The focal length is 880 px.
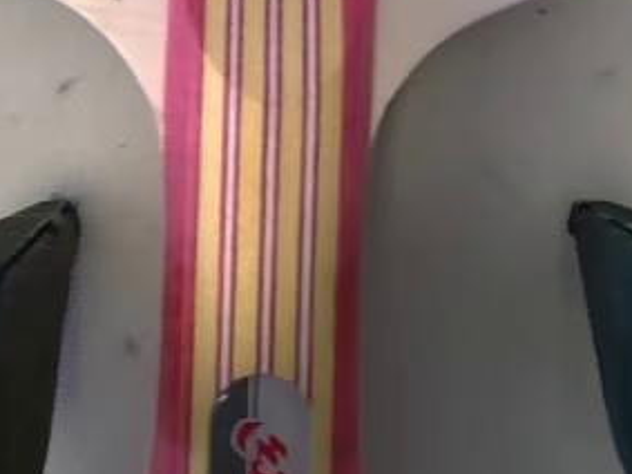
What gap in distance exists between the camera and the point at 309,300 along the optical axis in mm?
104

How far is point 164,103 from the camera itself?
0.327 ft

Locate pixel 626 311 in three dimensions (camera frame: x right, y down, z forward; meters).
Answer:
(0.036, 0.009, 0.105)

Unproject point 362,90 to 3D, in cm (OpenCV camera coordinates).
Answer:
(0.5, -1.7, 10.1)

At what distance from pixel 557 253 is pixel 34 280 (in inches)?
2.53

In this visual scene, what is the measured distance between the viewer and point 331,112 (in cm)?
10.1

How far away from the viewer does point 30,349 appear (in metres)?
0.093

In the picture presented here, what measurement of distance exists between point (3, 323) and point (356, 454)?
45 millimetres

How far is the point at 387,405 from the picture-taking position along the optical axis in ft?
0.371

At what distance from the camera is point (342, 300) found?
0.345ft

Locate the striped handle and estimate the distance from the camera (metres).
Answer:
[271, 231], 0.102 metres

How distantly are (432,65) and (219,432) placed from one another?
52 millimetres

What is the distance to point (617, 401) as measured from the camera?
10.7cm

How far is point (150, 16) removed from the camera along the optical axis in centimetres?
9.8
